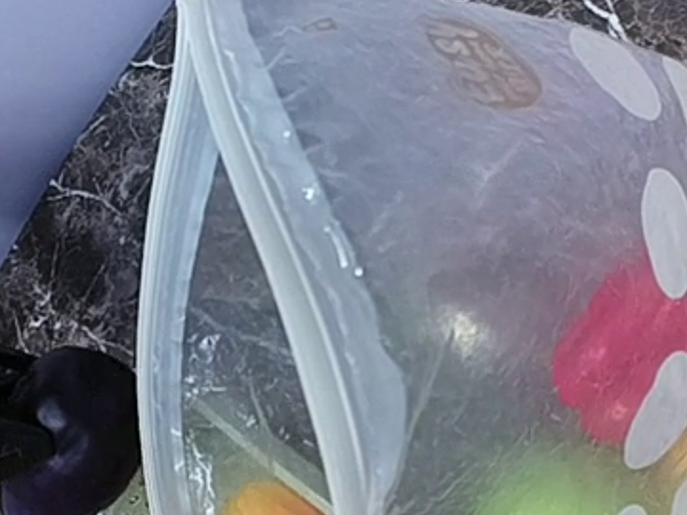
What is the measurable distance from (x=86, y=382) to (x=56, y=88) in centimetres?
51.7

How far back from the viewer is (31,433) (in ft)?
0.89

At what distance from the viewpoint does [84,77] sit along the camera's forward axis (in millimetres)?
709

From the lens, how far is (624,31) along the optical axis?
39.1 centimetres

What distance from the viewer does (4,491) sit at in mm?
296

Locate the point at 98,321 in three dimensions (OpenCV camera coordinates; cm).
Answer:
(-21.5, 5.6, 54.5)

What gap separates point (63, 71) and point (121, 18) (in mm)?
95

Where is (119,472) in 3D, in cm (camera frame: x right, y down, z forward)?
(-11.0, 10.6, 29.8)

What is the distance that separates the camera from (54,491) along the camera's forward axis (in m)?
0.29

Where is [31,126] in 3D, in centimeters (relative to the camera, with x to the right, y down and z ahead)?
(-36.0, -15.0, 68.6)

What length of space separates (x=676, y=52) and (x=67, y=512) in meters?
0.44

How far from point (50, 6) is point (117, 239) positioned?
11.81 inches

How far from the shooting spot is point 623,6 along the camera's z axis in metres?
0.40

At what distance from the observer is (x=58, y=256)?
619mm

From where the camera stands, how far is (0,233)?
0.70 meters

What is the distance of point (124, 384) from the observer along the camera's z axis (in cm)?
30.7
